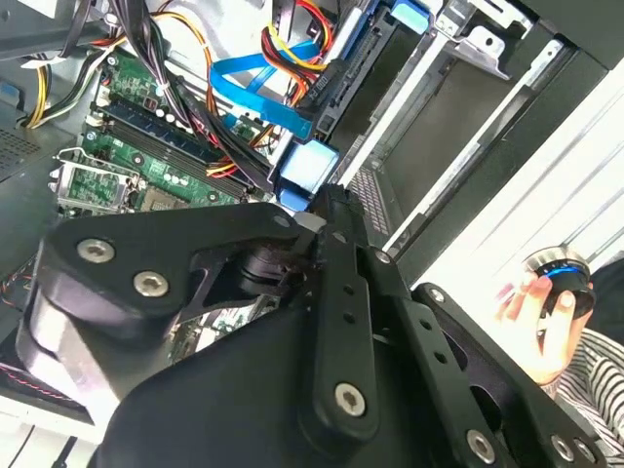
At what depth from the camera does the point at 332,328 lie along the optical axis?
0.077 metres

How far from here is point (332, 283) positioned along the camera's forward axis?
0.091m

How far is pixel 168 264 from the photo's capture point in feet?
0.249

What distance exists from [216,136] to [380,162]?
15.9 cm

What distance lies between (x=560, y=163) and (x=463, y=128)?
0.648ft

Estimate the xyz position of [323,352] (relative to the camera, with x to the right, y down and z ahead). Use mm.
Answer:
(2, 21, 69)

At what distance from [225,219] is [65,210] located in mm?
367

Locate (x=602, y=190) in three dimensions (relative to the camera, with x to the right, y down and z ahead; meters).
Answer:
(0.290, -0.041, 0.379)

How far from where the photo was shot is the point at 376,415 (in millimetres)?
62

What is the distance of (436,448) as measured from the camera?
0.067 metres

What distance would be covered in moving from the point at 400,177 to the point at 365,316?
0.236m

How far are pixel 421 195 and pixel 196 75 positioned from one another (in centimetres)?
21.4

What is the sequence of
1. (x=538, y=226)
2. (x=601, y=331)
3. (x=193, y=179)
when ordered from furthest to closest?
(x=601, y=331)
(x=538, y=226)
(x=193, y=179)

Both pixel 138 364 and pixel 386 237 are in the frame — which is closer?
pixel 138 364

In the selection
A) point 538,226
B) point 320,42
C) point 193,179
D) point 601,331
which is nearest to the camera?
point 320,42

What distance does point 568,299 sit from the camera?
0.374m

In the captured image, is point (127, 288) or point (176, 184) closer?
point (127, 288)

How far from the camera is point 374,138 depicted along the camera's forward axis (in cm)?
20.0

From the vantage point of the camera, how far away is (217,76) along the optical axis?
0.176 m

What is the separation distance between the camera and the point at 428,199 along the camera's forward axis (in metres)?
0.202

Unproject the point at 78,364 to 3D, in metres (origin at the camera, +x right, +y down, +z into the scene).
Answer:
(-0.040, 0.023, 0.065)

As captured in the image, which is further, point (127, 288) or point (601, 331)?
point (601, 331)

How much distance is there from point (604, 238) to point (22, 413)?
569 mm
